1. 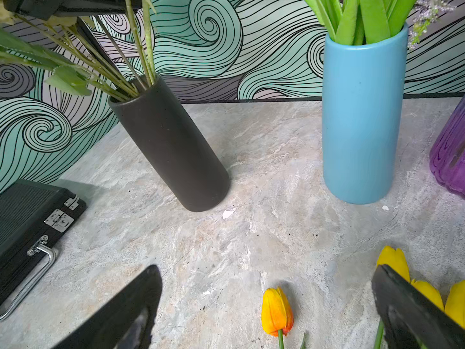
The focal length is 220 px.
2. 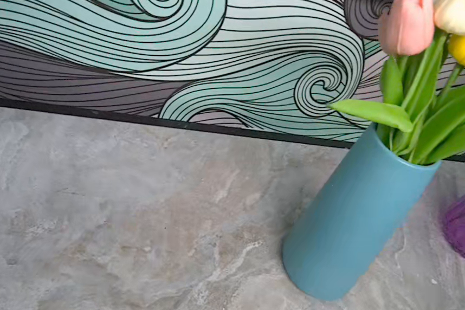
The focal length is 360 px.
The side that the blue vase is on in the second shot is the right.
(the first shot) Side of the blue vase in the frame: right.
